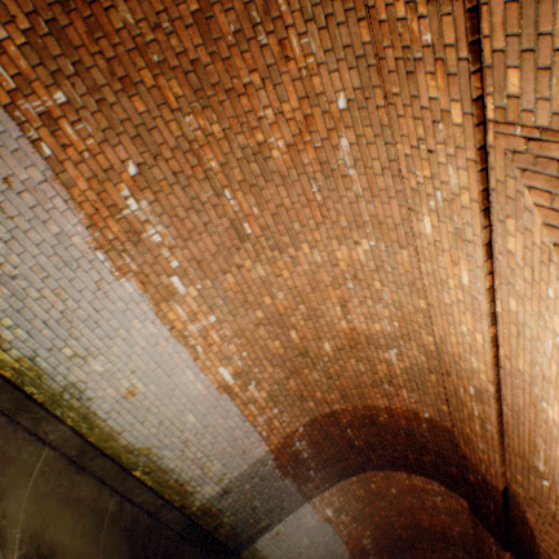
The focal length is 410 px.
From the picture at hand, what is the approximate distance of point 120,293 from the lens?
4.76 metres

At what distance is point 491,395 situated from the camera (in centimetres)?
422

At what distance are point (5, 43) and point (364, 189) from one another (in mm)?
3168

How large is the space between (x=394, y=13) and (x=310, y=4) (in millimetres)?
849

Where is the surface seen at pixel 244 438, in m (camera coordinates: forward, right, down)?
(6.61, -0.53, 2.56)

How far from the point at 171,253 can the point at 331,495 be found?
6.47 metres

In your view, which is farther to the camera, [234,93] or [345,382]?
[345,382]

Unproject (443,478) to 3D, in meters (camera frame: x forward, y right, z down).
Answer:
(7.66, 3.21, 3.88)

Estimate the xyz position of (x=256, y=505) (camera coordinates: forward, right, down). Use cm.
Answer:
(750, -39, 415)

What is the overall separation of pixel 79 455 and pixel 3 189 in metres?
3.26

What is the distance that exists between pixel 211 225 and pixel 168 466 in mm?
3745

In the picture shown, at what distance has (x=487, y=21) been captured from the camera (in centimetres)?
217

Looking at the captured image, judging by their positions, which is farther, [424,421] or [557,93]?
[424,421]

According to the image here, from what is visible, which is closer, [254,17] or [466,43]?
[466,43]

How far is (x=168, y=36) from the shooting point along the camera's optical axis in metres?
3.67

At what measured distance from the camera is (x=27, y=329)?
14.8 ft

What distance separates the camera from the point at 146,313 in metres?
4.99

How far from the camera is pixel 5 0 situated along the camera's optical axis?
3.40 meters

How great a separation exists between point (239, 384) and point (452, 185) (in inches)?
167

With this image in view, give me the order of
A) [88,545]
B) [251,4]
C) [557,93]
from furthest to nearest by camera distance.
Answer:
[88,545] > [251,4] > [557,93]

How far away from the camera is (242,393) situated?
20.2ft

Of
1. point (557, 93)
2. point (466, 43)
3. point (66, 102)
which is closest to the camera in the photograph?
point (557, 93)

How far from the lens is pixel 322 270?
5067 mm
